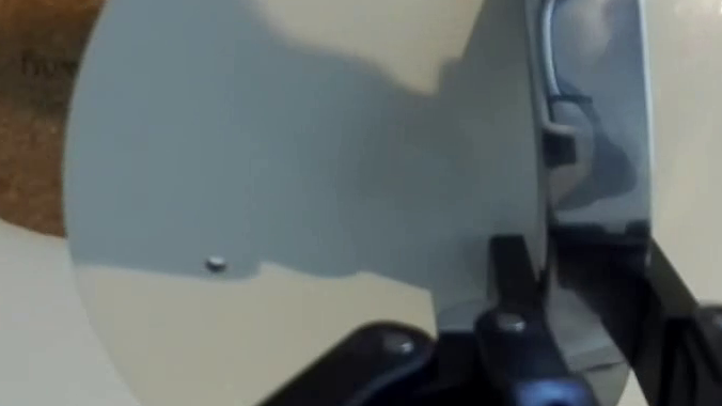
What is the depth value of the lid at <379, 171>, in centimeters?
about 16 centimeters

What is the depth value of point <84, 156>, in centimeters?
about 16 centimeters

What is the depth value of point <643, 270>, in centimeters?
about 14 centimeters

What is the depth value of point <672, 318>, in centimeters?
about 13 centimeters

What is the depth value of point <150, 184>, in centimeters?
about 16 centimeters

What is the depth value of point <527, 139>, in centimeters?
about 16 centimeters

